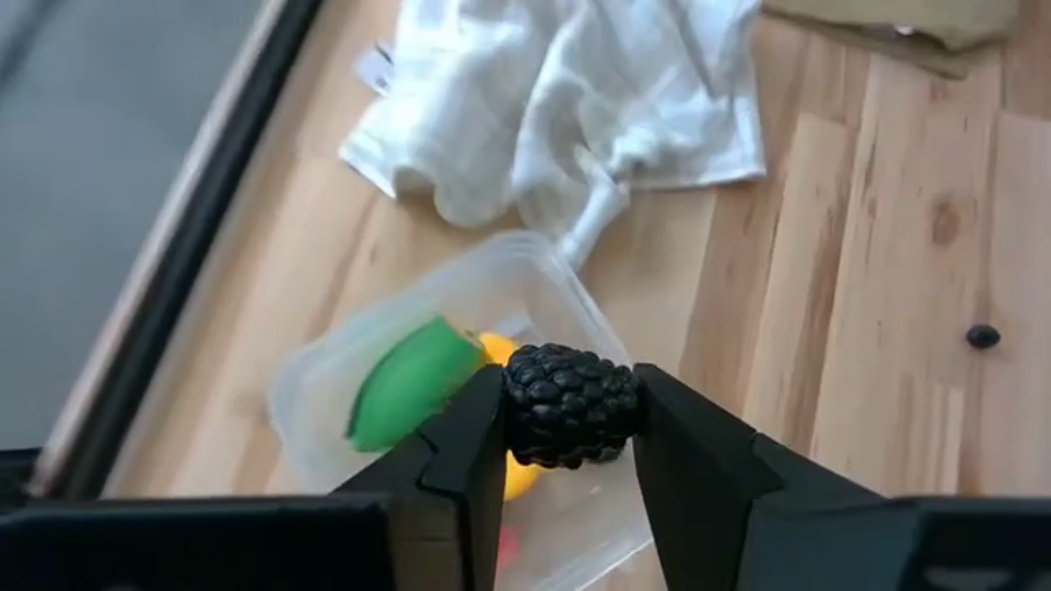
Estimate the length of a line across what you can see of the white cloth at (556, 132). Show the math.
Physical size ≈ 28.6 cm
Endpoints: (352, 132), (759, 132)
Size in pixels = 759 - 352 = 407 px
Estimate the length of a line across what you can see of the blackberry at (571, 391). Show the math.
Physical size ≈ 2.1 cm
Endpoints: (567, 466), (574, 350)
Size in pixels = sqrt((574 - 567)^2 + (466 - 350)^2) = 116 px
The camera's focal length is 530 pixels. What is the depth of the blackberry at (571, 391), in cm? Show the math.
Depth = focal length * physical size / size in pixels = 530 * 2.1 / 116 = 9.6 cm
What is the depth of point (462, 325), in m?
0.35
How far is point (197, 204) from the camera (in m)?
0.36
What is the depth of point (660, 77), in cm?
36.5
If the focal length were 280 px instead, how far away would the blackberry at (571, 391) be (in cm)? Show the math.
Depth = focal length * physical size / size in pixels = 280 * 2.1 / 116 = 5.1 cm
